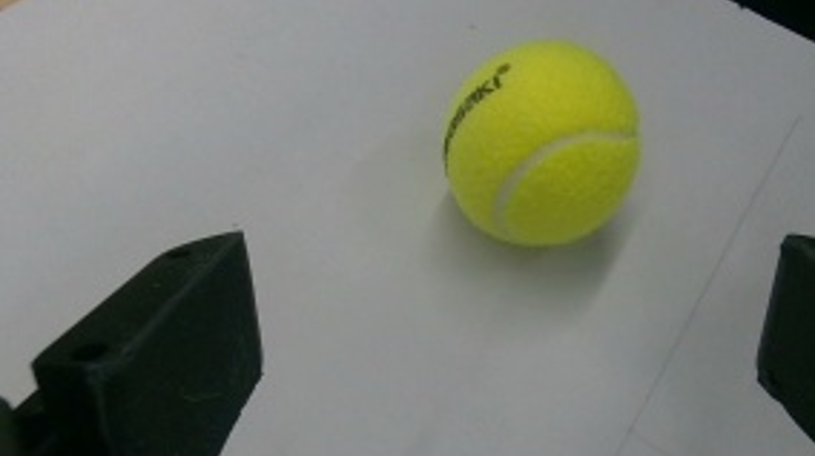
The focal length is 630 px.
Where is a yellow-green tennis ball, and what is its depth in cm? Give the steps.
Position in the image: (543, 113)
Endpoints: (542, 41), (542, 245)
Size in pixels = 245 - 41 = 204 px
Actual size ≈ 6.3 cm
Depth = focal length × actual size / size in pixels = 630 × 6.3 / 204 = 19.5 cm
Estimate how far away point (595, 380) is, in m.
0.213
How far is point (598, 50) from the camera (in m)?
0.297
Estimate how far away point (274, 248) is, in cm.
21.9
